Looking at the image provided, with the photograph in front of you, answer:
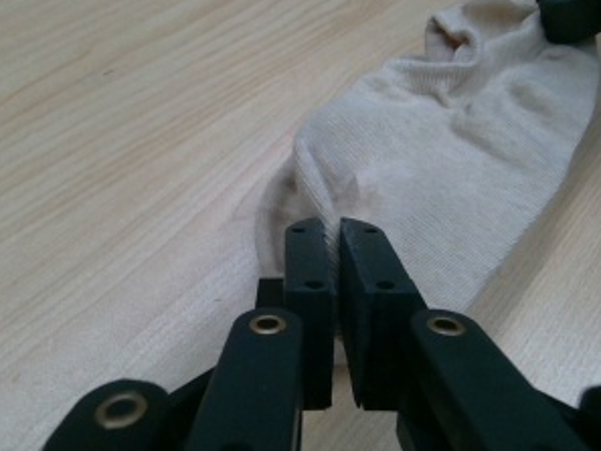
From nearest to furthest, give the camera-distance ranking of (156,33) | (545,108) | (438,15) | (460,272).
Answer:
(460,272), (545,108), (438,15), (156,33)

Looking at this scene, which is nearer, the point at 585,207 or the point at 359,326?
the point at 359,326

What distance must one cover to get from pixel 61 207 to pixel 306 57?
134 millimetres

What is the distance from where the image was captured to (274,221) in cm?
15.6

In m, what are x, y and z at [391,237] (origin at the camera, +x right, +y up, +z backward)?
(0.026, -0.003, -0.126)

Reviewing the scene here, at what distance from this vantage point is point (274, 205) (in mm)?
161

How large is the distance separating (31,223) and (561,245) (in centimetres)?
20.1

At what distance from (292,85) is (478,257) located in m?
0.125

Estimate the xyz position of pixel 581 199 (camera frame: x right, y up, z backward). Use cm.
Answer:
(11.4, 1.1, -18.0)

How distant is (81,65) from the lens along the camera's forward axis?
21.0 cm

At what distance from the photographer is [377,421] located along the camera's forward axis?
0.427 ft

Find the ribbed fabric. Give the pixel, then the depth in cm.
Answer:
[436,160], 15.3 cm

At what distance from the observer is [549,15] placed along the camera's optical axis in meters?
0.176

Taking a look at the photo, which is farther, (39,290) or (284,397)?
(39,290)

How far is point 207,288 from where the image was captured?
15.1 centimetres

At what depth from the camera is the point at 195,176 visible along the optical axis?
0.581 feet

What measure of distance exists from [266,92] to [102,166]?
81 mm

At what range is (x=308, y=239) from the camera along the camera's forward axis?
10.0cm
